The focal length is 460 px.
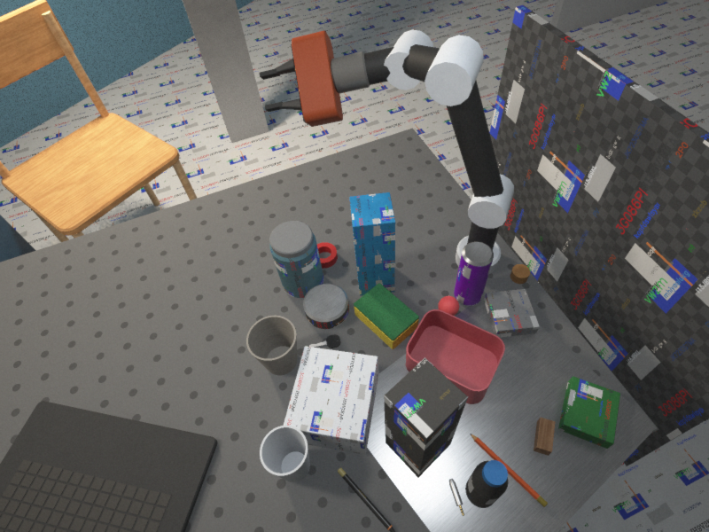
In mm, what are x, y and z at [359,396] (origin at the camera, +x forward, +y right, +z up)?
(709, 7, -201)

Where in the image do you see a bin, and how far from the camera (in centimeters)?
(456, 352), 81.8 centimeters

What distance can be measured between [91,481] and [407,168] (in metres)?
0.874

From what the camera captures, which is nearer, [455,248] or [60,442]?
[60,442]

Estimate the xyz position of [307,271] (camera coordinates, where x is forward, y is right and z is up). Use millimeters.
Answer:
(845, -85, -11)

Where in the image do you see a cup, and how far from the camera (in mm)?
[285,453], 727 mm

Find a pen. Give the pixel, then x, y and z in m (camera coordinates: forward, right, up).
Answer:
[366, 500], at (0.682, 0.018, -0.347)

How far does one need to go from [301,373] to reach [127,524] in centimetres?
33.1

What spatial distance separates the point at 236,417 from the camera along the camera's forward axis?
0.778m

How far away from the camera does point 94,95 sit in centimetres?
159.5

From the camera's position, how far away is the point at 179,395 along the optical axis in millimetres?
807

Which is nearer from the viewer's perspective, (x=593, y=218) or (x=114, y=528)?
(x=114, y=528)

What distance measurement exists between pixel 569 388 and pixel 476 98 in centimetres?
47.8

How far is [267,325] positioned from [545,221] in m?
0.835

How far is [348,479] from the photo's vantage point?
0.701 m

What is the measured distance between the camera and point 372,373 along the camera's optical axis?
730mm

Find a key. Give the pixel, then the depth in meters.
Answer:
(329, 341), 0.847 meters

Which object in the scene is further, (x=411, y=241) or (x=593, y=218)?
(x=593, y=218)

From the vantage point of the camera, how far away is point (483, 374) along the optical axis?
2.594 feet

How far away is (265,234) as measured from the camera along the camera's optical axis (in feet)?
3.332

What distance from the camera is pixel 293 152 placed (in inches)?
86.12
